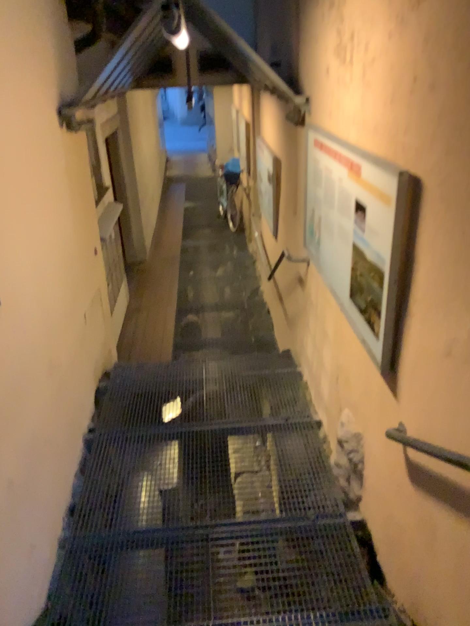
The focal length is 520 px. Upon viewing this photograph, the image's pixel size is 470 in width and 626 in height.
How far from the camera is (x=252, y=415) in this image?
3863 millimetres

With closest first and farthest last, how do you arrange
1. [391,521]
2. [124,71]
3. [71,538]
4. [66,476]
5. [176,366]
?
[391,521], [71,538], [66,476], [124,71], [176,366]

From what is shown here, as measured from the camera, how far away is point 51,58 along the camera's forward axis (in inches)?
134

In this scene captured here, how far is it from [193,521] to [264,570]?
0.52m

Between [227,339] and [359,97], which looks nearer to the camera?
[359,97]

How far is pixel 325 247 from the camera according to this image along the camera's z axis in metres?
3.25

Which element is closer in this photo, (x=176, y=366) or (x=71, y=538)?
(x=71, y=538)

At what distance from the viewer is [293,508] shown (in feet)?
9.98

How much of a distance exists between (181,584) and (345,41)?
2877 mm

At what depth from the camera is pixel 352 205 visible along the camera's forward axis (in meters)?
2.61

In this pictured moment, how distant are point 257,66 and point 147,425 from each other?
2.94 m

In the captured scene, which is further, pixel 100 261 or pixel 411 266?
pixel 100 261

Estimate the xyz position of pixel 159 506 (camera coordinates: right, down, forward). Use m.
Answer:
(-0.45, 1.20, 3.10)

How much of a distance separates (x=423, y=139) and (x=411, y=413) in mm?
1047

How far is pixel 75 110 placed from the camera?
3.81 meters

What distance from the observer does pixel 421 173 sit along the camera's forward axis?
184cm

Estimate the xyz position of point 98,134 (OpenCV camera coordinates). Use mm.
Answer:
(-1187, -1500, 4496)

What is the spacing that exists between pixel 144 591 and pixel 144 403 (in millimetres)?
1633

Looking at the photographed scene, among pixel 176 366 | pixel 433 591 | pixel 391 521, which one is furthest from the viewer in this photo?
pixel 176 366

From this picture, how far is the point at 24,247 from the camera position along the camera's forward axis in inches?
112

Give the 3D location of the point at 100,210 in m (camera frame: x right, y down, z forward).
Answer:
(-1.25, -0.90, 4.80)

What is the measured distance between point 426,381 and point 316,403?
206 cm

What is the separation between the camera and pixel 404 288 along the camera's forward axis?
2.03 meters
